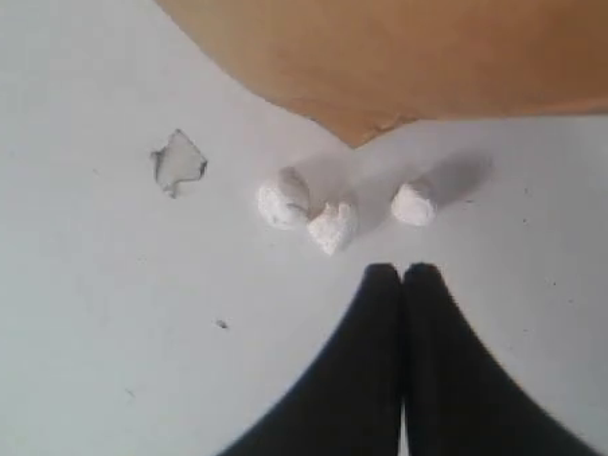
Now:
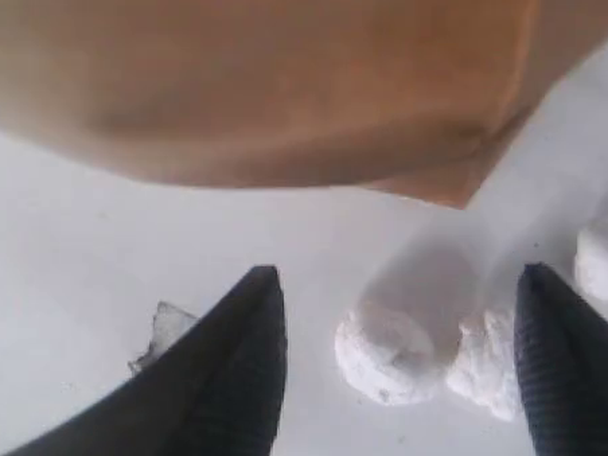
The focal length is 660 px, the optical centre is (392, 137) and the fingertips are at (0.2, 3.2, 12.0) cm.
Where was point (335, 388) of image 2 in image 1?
[249, 209]
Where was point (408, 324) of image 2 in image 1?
[301, 192]
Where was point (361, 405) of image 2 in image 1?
[258, 222]
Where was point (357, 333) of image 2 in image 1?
[276, 186]
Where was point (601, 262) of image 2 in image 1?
[406, 201]
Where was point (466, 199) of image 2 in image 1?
[356, 145]
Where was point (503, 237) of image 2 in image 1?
[366, 171]
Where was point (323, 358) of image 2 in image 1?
[250, 192]
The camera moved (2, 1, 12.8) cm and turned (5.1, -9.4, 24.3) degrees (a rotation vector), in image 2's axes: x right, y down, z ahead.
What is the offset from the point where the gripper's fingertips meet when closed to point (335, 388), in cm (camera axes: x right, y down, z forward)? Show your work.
In image 1: (249, 209)
Lens distortion: small
Without the rotation = (249, 209) rotated by (-5.1, 9.4, -24.3) degrees = (409, 296)
Disparity in y = 296 - 388 = -92 px
Pixels from centre = 296 - 137 = 159 px
Depth = (focal length · move down - pixels from centre · move ahead) / disparity = (660 · 1 - 159 · 12.8) / (-92) = (660 - 2035.2) / (-92) = -1375.2 / (-92) = 14.9 cm
Right of the camera = (x - centre x) · depth / focal length = (335 - 392) · 14.9 / 660 = -1.3 cm
Down from the camera = (y - centre y) · depth / focal length = (388 - 137) · 14.9 / 660 = 5.7 cm
Offset = (right, down, depth) - fingertips = (-1.3, 5.7, 14.9) - (0.2, 3.2, 12.0) = (-1.5, 2.5, 2.9) cm
Between the fingers? no
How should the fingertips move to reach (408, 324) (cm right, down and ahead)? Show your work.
In image 1: (301, 192)
Lens distortion: small
Without the rotation = (301, 192) rotated by (-5.1, 9.4, -24.3) degrees = (449, 260)
Disparity in y = 260 - 324 = -64 px
Pixels from centre = 260 - 137 = 123 px
Depth = (focal length · move down - pixels from centre · move ahead) / disparity = (660 · 1 - 123 · 12.8) / (-64) = (660 - 1574.4) / (-64) = -914.4 / (-64) = 14.3 cm
Right of the camera = (x - centre x) · depth / focal length = (408 - 392) · 14.3 / 660 = 0.3 cm
Down from the camera = (y - centre y) · depth / focal length = (324 - 137) · 14.3 / 660 = 4.1 cm
Offset = (right, down, depth) - fingertips = (0.3, 4.1, 14.3) - (0.2, 3.2, 12.0) = (0.1, 0.9, 2.3) cm
Between the fingers? no
